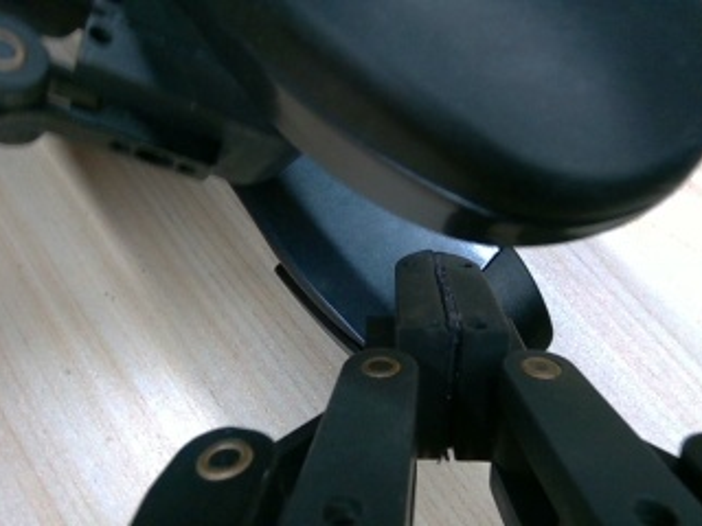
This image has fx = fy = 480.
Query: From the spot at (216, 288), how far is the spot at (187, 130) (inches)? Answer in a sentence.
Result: My estimate is 2.2 in.
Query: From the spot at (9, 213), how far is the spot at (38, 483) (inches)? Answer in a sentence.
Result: My estimate is 3.0 in.
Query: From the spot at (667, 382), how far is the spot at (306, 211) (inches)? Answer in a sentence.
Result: My estimate is 4.1 in.
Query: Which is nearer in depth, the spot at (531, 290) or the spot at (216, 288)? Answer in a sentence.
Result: The spot at (531, 290) sits closer.
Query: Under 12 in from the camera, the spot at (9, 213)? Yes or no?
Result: Yes.
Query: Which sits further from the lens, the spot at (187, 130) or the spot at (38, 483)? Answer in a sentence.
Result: It would be the spot at (38, 483).
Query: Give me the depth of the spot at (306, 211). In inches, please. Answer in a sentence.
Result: It's 5.0 in away.
